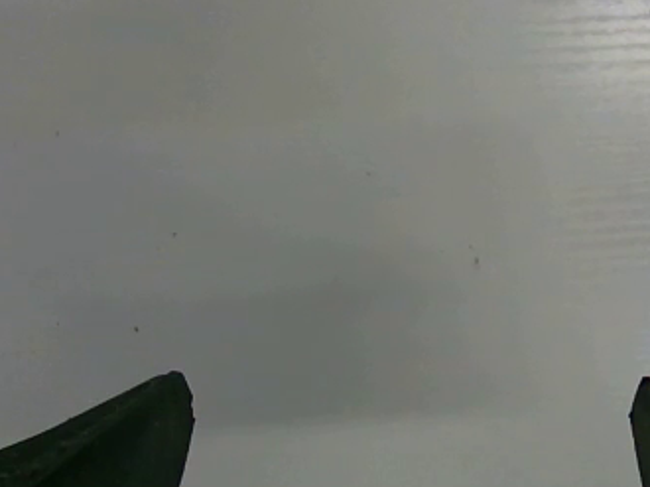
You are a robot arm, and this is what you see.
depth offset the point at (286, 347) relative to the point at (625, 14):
4.7 centimetres
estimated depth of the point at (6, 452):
10.8 centimetres
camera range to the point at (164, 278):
27.3 centimetres
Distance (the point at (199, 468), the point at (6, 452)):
19.0 centimetres
